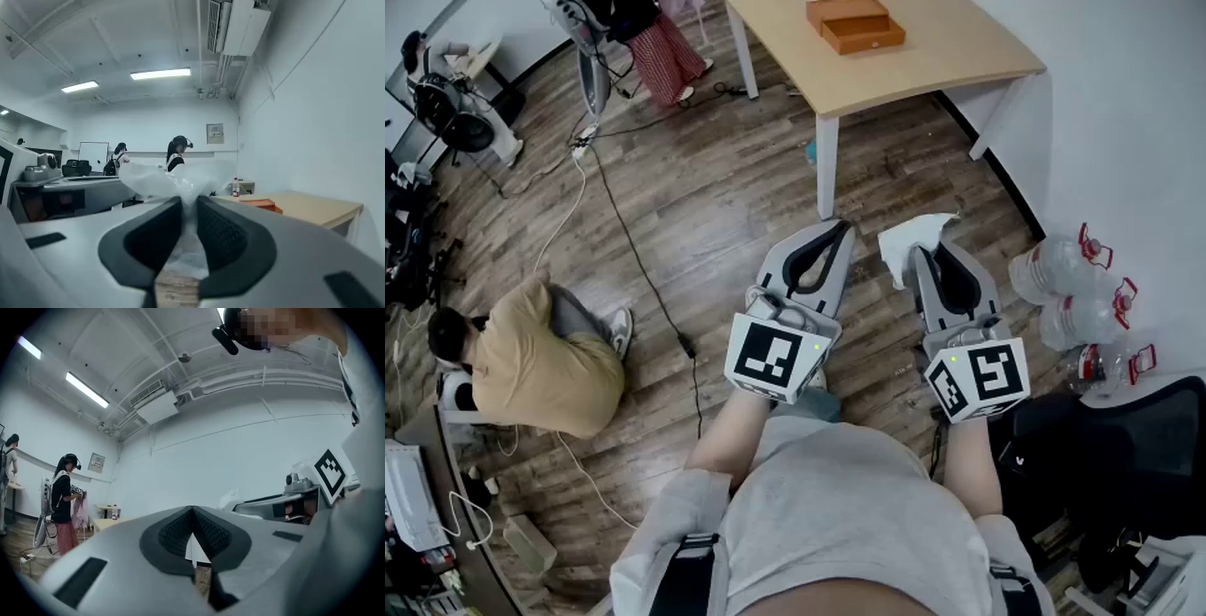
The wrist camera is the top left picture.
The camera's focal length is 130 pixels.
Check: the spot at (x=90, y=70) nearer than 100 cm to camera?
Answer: No.
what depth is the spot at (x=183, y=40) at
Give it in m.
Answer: 2.040 m.
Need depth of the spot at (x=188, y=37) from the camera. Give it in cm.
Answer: 198.2 cm.
